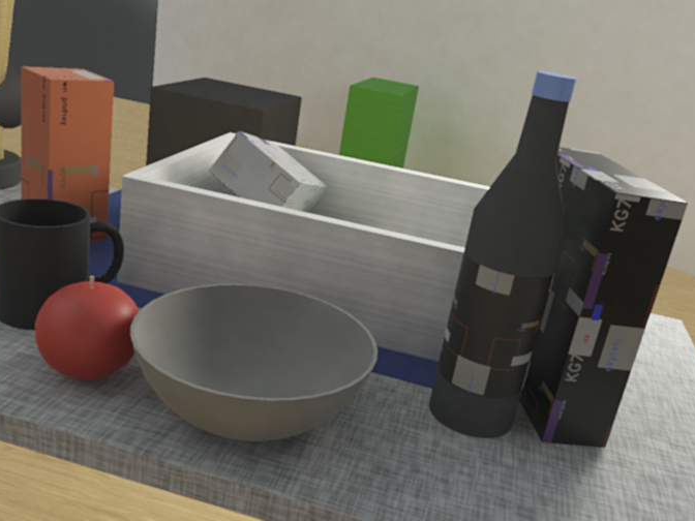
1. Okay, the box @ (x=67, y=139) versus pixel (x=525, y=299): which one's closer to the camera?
pixel (x=525, y=299)
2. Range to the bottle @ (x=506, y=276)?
0.564 metres
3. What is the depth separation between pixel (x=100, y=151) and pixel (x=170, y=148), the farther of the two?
1.263 metres
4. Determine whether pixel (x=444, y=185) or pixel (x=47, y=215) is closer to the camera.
pixel (x=47, y=215)
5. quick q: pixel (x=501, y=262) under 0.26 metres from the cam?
no
